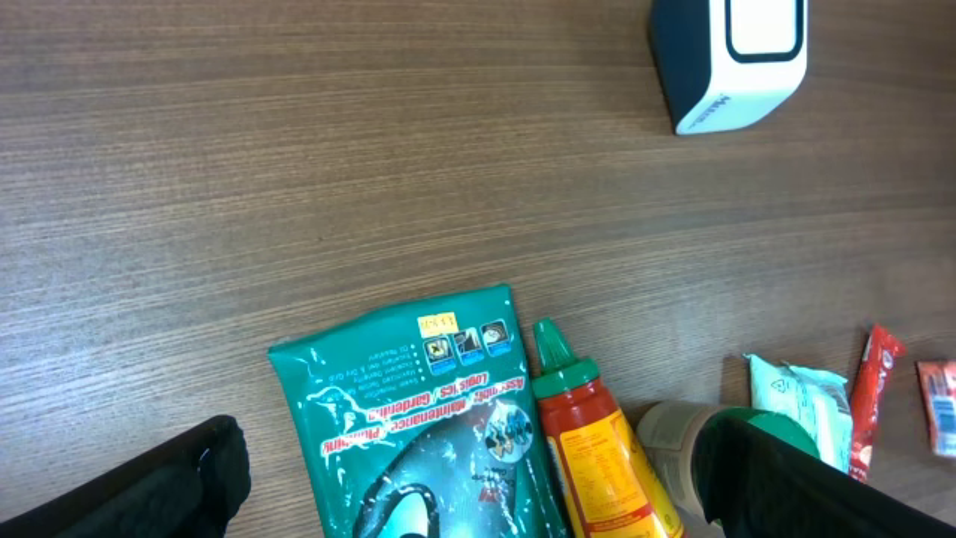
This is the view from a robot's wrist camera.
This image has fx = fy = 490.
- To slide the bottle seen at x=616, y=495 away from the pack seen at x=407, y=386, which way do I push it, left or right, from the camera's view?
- right
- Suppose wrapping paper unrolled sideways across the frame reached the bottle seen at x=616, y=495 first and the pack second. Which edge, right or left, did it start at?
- right
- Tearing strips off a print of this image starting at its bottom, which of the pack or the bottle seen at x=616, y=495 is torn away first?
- the bottle
